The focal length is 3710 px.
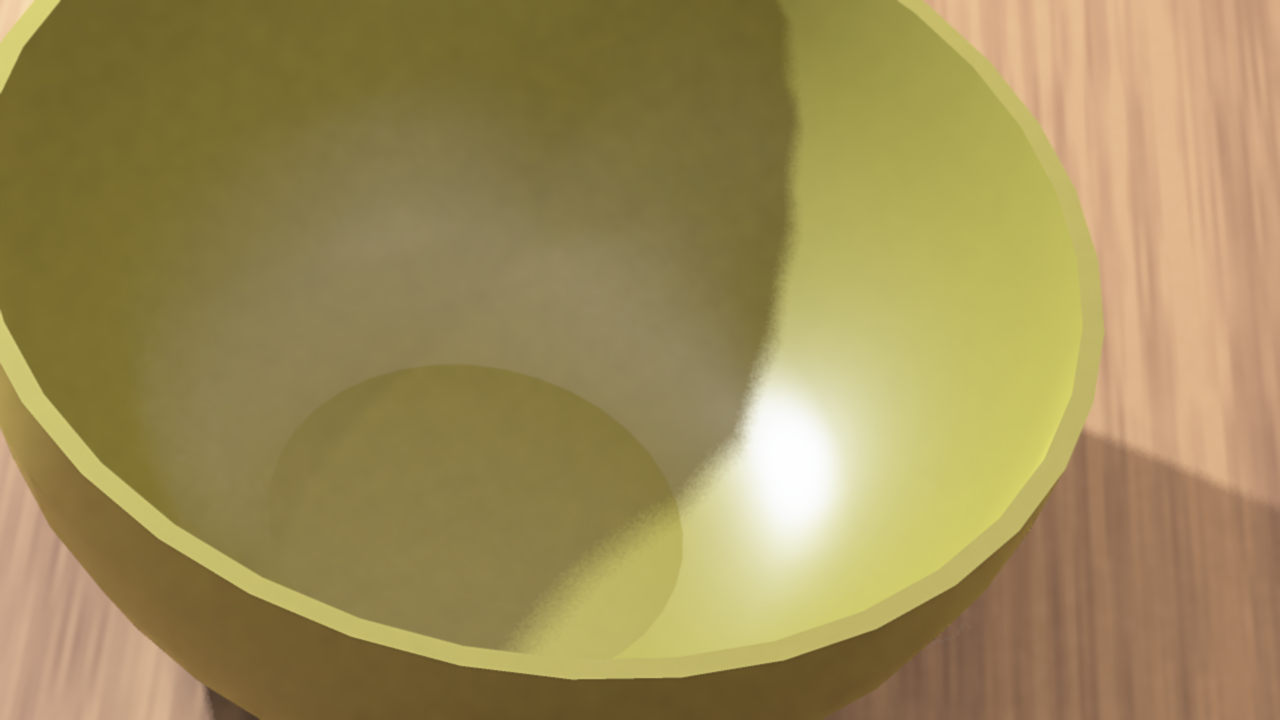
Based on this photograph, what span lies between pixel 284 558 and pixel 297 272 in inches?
1.94

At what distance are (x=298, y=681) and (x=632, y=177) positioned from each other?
0.136 m

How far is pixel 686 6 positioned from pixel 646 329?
1.94 inches

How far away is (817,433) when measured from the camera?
1.788 feet

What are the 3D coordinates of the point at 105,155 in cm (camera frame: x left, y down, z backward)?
(7.6, -2.9, -52.7)

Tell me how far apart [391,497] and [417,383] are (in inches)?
0.90

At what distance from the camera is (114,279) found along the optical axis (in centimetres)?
52.9

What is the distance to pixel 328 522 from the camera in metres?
0.531

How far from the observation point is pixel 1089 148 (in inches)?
24.38

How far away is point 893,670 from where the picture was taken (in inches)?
18.73

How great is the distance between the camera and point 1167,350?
0.590 metres

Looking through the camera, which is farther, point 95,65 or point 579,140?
point 579,140

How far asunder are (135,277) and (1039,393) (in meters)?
0.131

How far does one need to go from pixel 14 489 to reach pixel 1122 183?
195 mm

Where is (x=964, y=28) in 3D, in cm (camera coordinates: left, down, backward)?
(-5.6, -5.7, -63.5)

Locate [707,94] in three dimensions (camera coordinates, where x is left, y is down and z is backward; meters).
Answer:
(-0.010, -0.040, -0.557)

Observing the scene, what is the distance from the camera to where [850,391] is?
1.785ft

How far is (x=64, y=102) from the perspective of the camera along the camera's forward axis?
515mm

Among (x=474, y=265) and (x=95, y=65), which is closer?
(x=95, y=65)

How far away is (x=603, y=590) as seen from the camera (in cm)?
53.2
